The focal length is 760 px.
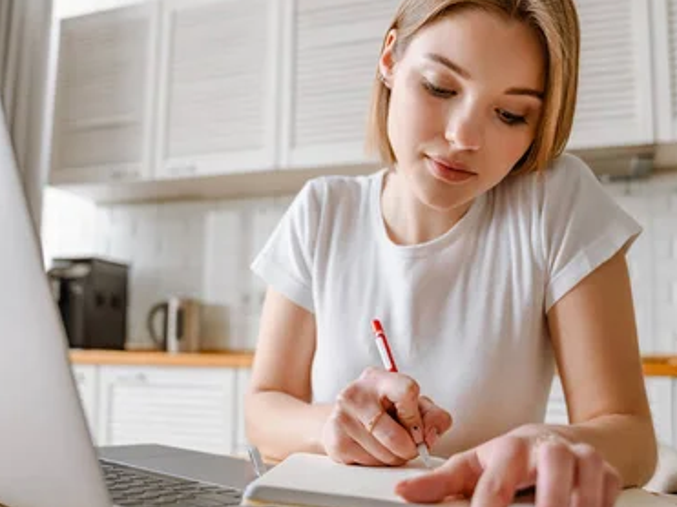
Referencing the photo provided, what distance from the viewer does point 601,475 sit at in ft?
1.58

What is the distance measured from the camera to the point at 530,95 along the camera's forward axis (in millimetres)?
934

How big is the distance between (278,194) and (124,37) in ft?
3.01

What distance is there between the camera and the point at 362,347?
1.11 m

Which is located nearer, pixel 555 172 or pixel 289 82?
pixel 555 172

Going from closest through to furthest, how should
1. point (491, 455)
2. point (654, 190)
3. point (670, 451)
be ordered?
point (491, 455) → point (670, 451) → point (654, 190)

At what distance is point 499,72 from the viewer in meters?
0.91

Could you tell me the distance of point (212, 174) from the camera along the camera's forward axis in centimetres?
291

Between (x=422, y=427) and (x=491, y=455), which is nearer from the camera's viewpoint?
(x=491, y=455)

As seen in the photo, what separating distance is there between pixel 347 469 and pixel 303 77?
234 centimetres

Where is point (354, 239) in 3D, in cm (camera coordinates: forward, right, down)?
(118, 3, -2)

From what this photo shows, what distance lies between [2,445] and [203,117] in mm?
2558

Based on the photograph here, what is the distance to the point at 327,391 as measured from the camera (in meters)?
1.12

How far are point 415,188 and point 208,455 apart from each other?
1.42 ft

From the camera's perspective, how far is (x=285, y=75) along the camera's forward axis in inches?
112

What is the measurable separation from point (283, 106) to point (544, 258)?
1.94 meters

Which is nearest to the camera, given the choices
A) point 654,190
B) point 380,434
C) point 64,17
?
point 380,434

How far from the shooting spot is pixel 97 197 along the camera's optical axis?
340 cm

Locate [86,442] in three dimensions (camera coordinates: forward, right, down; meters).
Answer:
(0.41, -0.14, 0.10)

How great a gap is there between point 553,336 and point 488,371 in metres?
0.10

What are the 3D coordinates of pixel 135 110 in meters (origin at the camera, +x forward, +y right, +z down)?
(3.10, -0.83, -0.58)

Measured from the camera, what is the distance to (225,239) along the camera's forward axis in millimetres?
3235

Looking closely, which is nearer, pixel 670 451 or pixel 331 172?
pixel 670 451
